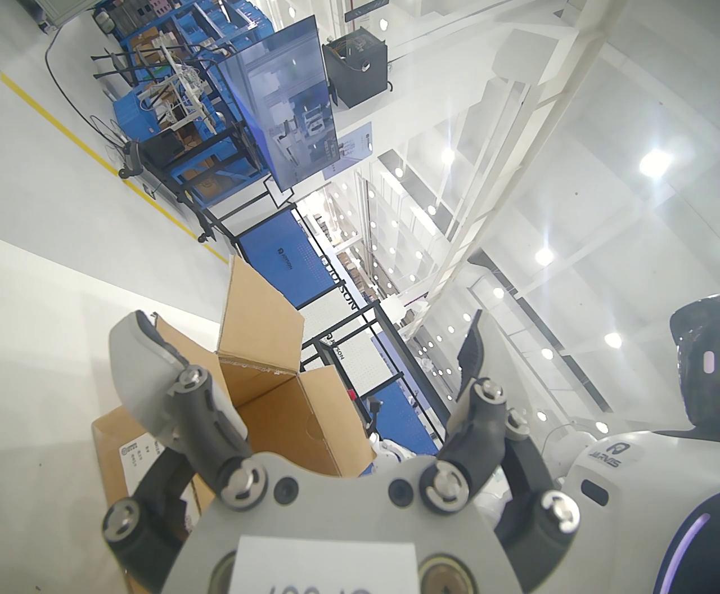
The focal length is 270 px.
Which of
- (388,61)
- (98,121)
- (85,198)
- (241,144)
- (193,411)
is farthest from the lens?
(388,61)

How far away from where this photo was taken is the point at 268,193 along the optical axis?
10.903ft

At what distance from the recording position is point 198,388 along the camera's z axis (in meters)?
0.078

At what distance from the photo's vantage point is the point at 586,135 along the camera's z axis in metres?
3.507

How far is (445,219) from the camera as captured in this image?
5654mm

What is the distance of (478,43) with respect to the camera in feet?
10.417

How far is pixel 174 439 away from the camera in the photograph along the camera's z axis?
81mm

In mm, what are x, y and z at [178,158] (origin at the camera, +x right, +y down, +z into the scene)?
(-1511, -1309, 2377)

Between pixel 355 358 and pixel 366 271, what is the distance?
3.576 m

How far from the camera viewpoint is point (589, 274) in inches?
165.17

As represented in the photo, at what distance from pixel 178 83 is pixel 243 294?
339.1 centimetres

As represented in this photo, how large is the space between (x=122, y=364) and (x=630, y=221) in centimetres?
528.1

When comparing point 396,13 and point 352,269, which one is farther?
point 352,269

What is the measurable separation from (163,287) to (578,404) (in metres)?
7.192

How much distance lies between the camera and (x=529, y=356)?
555.5cm

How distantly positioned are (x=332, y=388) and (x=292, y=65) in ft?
8.642

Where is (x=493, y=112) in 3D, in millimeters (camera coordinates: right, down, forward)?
(2273, -2880, 3918)

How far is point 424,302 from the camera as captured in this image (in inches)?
262.58

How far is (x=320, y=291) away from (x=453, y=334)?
4.422 meters

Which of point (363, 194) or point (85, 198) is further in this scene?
point (363, 194)

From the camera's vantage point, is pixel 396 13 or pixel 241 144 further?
pixel 396 13

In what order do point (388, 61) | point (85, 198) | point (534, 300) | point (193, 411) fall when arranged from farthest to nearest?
point (534, 300) > point (388, 61) > point (85, 198) > point (193, 411)

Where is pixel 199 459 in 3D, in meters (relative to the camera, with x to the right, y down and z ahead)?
(-0.038, 0.041, 0.068)
